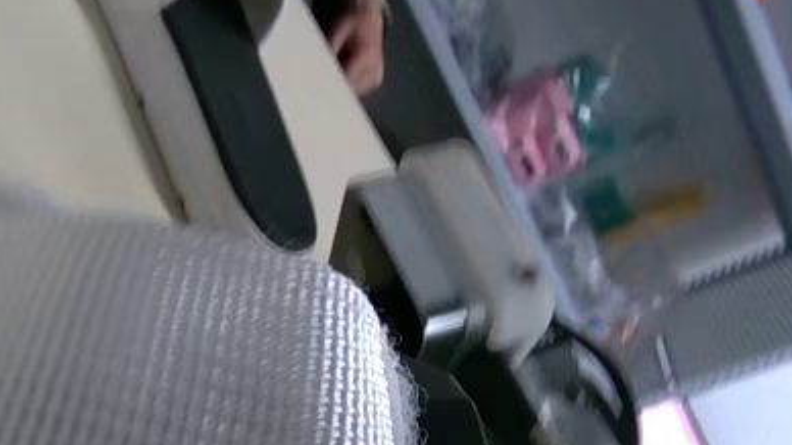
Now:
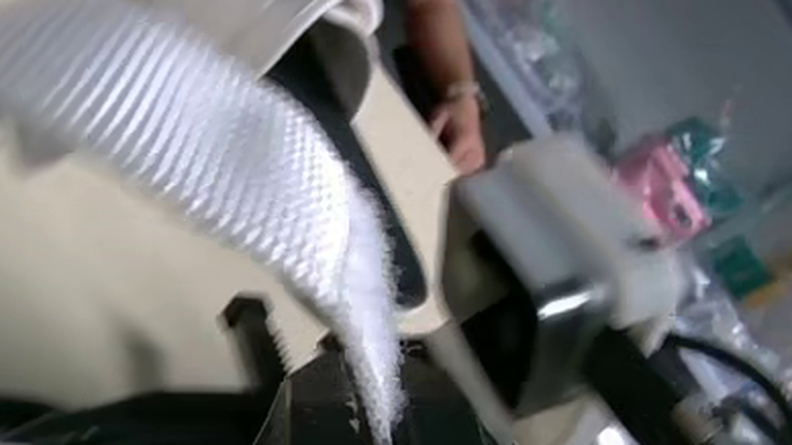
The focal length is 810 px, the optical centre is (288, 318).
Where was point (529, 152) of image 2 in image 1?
[430, 165]
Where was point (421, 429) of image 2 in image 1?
on the gripper
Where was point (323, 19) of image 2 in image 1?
out of view
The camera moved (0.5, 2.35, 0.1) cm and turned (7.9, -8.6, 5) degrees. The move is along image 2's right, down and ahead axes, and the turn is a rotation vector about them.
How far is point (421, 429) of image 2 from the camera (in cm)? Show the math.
Match in image 1: it moves with the camera, so can't triangulate
Estimated depth ≈ 7.3 cm
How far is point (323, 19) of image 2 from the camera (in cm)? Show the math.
Match in image 1: out of view, so can't triangulate
Estimated depth ≈ 39.3 cm
